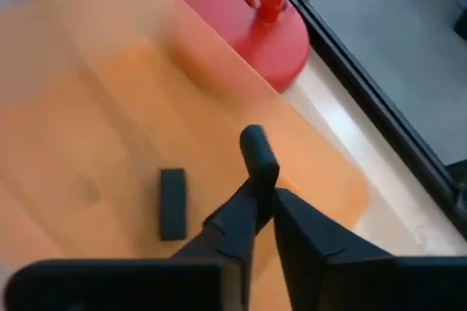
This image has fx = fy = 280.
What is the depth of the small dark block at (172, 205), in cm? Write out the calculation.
Actual size ≈ 5.3 cm
Opposite edges: (172, 168), (172, 240)
Size in pixels = 240 − 168 = 72 px
Depth = focal length × actual size ÷ size in pixels = 280 × 5.3 ÷ 72 = 20.6 cm
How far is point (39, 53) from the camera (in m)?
0.24
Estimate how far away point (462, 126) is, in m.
1.69
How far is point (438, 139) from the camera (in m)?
1.60
